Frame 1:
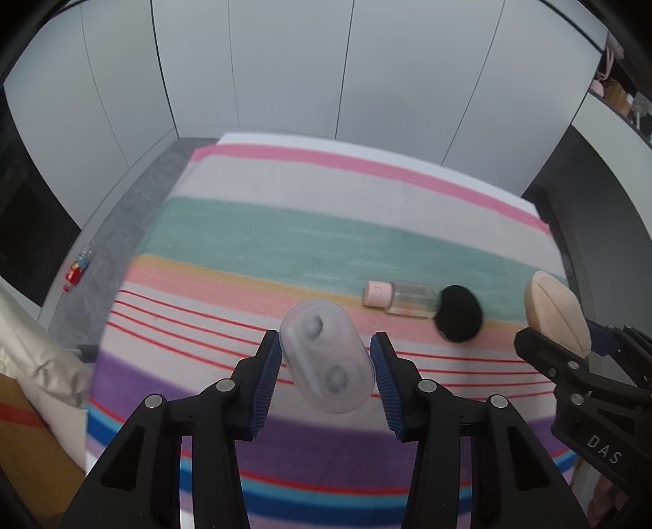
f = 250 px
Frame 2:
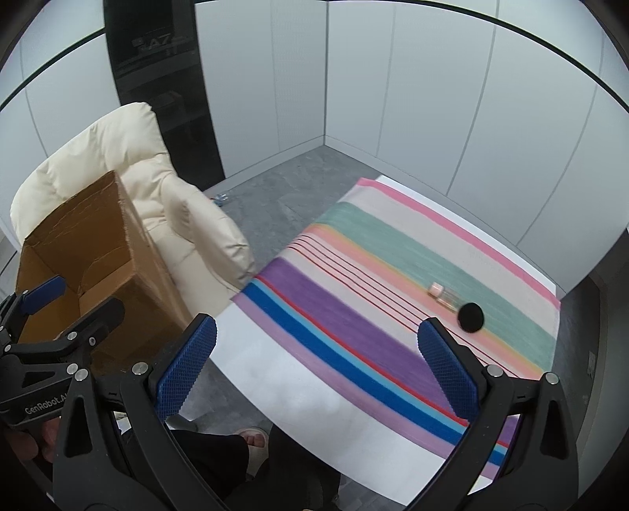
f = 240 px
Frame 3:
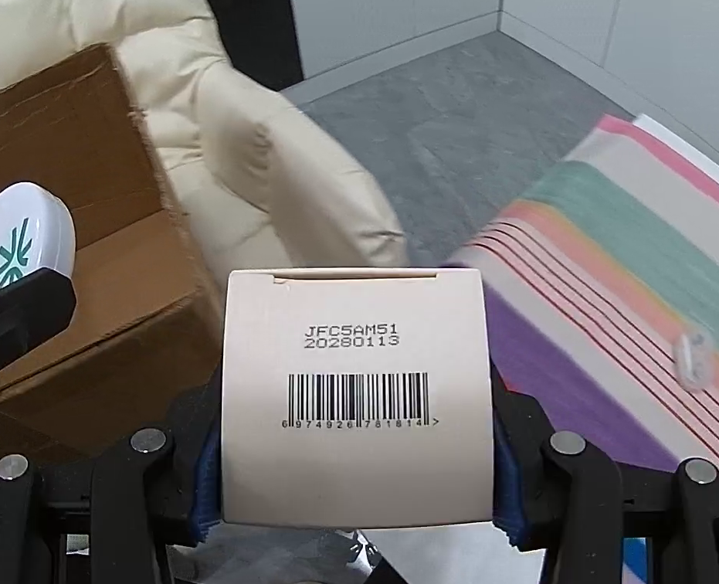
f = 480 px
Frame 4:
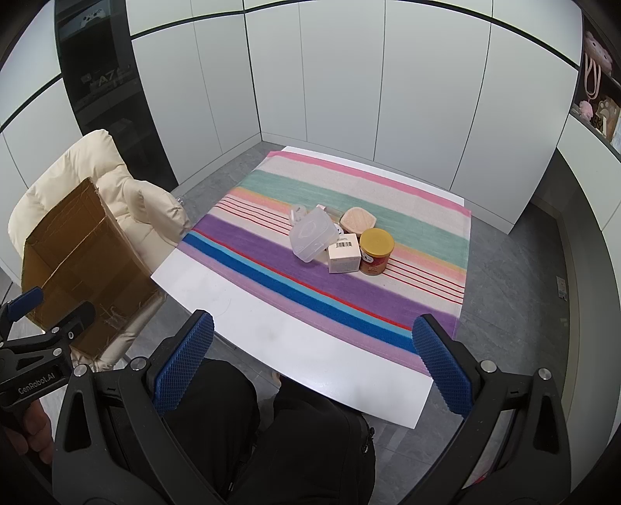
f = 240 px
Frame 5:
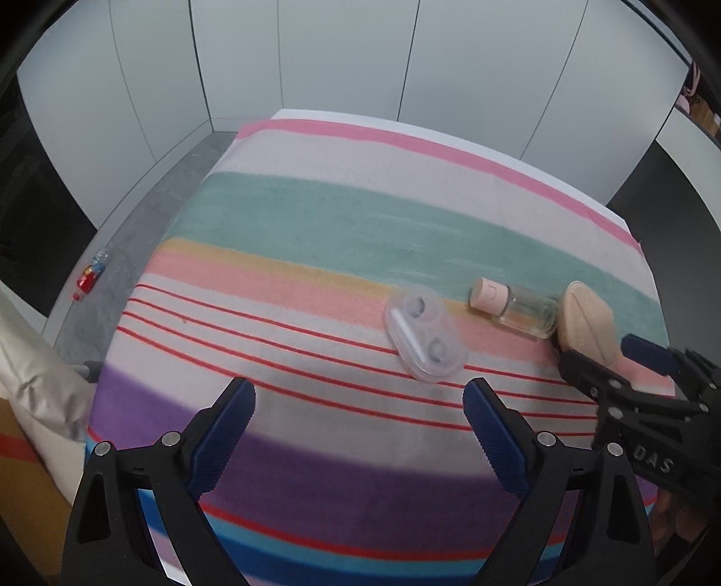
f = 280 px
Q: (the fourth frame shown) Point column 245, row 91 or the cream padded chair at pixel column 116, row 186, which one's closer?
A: the cream padded chair at pixel column 116, row 186
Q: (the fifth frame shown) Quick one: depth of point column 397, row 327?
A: roughly 15.2 cm
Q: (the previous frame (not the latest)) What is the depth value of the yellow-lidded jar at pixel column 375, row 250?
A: roughly 36.6 cm
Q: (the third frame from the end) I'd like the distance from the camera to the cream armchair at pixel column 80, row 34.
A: roughly 45.0 cm
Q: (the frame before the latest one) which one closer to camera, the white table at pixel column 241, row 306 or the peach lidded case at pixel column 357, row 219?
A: the white table
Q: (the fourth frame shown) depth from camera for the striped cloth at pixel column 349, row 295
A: roughly 38.8 cm
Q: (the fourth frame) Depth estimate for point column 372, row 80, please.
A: roughly 95.8 cm
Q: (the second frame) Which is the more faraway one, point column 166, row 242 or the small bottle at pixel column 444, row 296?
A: point column 166, row 242
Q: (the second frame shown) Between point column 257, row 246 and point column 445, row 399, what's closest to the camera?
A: point column 445, row 399
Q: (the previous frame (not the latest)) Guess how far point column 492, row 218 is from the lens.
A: roughly 105.0 cm
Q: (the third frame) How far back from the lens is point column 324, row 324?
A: roughly 9.0 cm
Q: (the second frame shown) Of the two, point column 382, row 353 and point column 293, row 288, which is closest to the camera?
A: point column 382, row 353
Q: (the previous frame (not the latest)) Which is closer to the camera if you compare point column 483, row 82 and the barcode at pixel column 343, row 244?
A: the barcode at pixel column 343, row 244
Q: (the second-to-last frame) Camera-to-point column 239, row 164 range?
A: roughly 151.6 cm
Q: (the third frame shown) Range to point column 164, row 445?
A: roughly 7.8 cm
